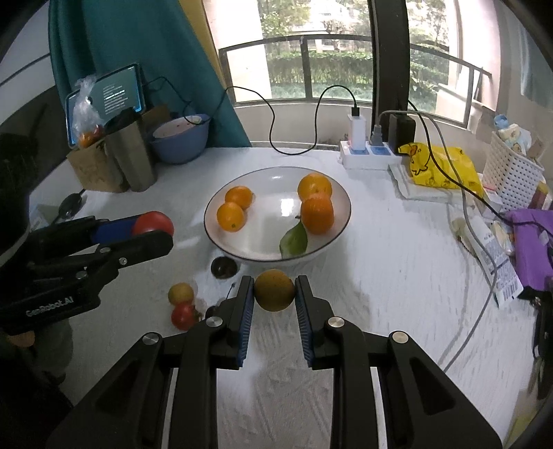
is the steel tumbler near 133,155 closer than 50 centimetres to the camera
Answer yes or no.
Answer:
yes
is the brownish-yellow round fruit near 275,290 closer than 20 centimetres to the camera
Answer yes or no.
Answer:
yes
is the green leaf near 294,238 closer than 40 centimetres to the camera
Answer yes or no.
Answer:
yes
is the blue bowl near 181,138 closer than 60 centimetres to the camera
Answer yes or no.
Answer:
yes
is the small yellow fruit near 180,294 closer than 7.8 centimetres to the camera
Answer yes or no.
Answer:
no
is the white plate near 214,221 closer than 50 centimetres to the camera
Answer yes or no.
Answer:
yes
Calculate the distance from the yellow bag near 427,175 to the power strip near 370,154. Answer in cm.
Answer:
about 11.4 centimetres
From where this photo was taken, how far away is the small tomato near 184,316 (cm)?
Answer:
about 17.1 centimetres
